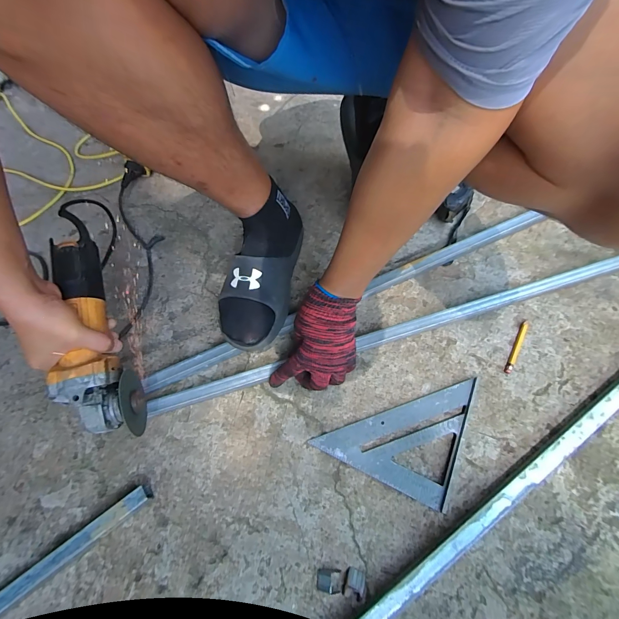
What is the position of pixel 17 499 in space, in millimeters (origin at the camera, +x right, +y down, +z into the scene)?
(-384, 250, 419)

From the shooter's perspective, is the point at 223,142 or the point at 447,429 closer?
the point at 223,142

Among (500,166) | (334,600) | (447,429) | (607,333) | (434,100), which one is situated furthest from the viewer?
(607,333)

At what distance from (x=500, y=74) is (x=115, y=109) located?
26.4cm

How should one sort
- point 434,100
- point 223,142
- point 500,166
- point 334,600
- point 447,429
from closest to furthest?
1. point 434,100
2. point 500,166
3. point 223,142
4. point 334,600
5. point 447,429

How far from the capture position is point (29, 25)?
0.573ft

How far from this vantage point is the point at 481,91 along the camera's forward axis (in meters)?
0.20

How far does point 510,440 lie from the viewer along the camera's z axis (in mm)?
418

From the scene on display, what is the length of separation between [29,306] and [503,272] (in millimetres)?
663

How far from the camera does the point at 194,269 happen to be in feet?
1.92

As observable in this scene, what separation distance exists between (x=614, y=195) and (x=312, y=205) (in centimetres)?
49.0

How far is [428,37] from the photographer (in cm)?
19.5

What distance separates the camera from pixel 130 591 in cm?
36.8

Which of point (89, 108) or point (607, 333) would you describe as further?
point (607, 333)

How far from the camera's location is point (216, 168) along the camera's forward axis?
34.2 cm

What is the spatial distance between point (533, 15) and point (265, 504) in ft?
1.62

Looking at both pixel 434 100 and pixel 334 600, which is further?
pixel 334 600

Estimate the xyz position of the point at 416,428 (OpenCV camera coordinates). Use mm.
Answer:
(144, 161, 431)

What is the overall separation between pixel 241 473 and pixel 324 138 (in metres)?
0.69

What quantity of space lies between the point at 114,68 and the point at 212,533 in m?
0.47

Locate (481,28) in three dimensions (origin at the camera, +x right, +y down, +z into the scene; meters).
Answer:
(0.094, -0.153, 0.174)

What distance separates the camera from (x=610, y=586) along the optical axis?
346 millimetres

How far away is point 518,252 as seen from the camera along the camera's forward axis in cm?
55.5
